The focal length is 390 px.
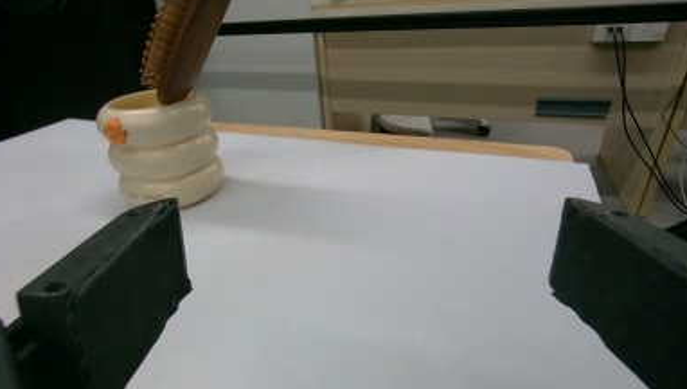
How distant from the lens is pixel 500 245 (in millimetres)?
291

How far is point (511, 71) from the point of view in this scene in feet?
4.341

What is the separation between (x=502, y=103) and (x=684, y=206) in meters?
0.785

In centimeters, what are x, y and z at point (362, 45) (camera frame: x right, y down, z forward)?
(7.0, -55.7, 145.7)

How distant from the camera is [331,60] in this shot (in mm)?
1531

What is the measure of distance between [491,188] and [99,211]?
380 millimetres

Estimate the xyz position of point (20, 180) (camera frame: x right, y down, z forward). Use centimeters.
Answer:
(-39.1, -1.6, 45.7)

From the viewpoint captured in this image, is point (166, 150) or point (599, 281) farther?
point (166, 150)

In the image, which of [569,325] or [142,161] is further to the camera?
[142,161]

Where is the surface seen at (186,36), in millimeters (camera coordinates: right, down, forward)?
(-124, -124, 300)

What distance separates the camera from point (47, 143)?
1.898ft

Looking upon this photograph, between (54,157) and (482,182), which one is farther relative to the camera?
(54,157)

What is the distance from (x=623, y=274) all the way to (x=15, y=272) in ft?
1.256

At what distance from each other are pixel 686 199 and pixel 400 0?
1308 mm

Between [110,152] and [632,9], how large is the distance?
1.121 m

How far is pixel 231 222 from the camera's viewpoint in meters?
0.345

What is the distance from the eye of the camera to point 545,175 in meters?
0.386

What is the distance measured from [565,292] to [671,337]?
24mm

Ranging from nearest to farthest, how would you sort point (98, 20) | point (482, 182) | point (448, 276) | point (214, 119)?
point (448, 276), point (482, 182), point (98, 20), point (214, 119)

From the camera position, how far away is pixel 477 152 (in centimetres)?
49.8

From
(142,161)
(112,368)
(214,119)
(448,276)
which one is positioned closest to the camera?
(112,368)

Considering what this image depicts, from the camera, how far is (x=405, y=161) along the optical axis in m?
0.437

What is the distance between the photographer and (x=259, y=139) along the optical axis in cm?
52.9
